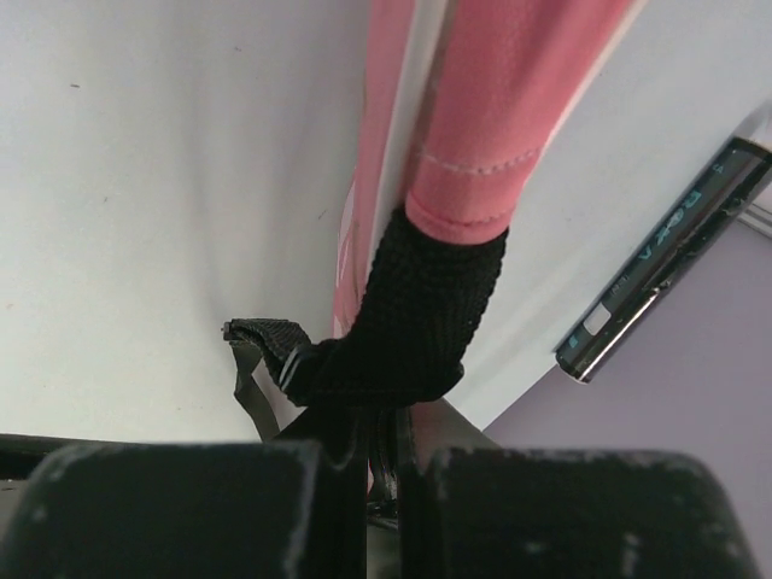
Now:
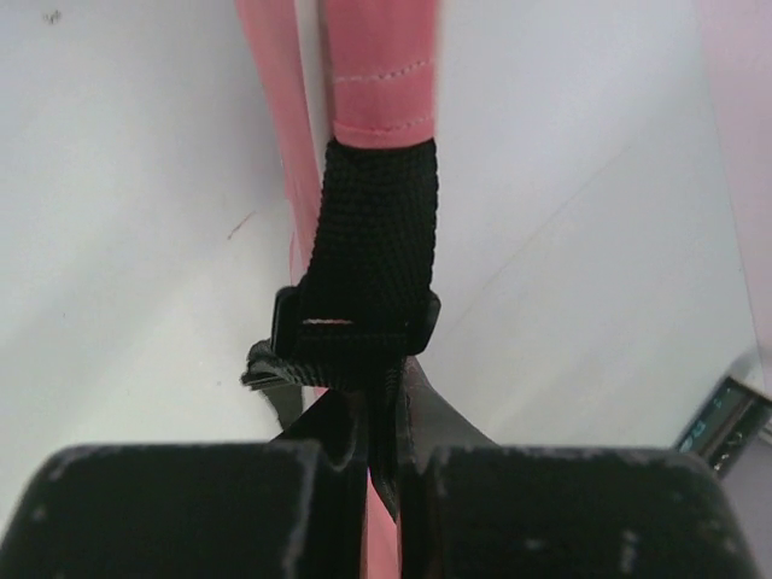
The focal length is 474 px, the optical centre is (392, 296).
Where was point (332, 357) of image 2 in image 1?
moved
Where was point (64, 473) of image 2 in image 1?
on the gripper
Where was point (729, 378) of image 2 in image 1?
[737, 137]
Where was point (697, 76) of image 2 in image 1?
out of view
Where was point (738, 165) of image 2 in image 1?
out of view
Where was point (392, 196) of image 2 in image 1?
moved
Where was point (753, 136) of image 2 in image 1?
out of view
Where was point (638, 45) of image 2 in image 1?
out of view
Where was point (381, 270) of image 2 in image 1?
moved
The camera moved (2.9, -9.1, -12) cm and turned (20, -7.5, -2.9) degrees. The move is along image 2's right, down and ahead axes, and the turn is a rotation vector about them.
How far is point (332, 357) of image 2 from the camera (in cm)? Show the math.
Same point in image 1: it moved, so can't triangulate
Estimated depth ≈ 11.2 cm
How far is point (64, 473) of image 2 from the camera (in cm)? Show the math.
Same point in image 1: it moves with the camera, so can't triangulate
Estimated depth ≈ 3.4 cm
